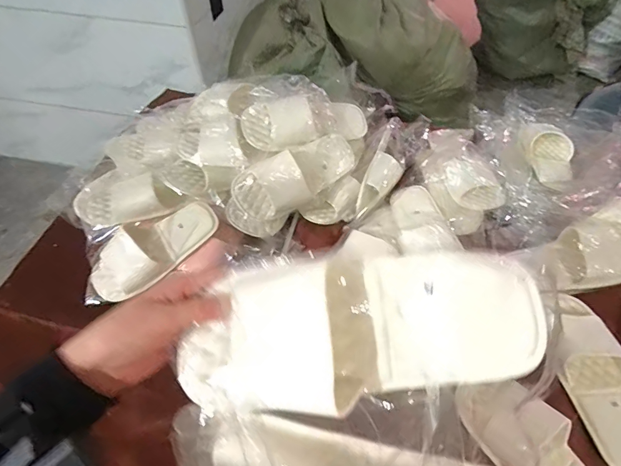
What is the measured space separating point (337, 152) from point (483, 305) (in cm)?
52.2

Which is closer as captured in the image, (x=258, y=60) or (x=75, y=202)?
(x=75, y=202)

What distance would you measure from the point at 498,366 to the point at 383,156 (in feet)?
1.734

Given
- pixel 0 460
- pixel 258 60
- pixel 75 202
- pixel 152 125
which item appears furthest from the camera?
pixel 258 60

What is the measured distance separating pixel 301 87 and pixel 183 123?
0.256 m

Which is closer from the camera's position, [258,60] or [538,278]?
[538,278]

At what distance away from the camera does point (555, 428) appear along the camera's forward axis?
1.577 feet

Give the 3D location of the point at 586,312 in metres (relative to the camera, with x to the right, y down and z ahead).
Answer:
(0.440, 0.127, 0.618)

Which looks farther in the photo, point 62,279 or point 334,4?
point 334,4

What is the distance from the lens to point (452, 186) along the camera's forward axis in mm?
739

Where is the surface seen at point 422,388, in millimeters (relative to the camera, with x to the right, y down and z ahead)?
(80, 111, 277)

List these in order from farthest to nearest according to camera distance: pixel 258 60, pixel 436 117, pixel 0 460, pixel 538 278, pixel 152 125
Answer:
pixel 436 117, pixel 258 60, pixel 152 125, pixel 538 278, pixel 0 460

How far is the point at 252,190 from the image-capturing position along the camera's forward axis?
686 millimetres

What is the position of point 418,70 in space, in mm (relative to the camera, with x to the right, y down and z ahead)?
(495, -747, 1782)

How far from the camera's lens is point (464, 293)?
281 mm

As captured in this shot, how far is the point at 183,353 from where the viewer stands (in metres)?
0.310

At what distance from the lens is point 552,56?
2.265 metres

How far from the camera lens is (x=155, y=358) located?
1.025 feet

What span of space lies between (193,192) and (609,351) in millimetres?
704

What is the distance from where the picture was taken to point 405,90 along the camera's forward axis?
6.009 feet

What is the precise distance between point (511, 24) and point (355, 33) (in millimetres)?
998

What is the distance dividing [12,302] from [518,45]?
2.428 metres

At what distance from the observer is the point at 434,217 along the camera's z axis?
2.417ft
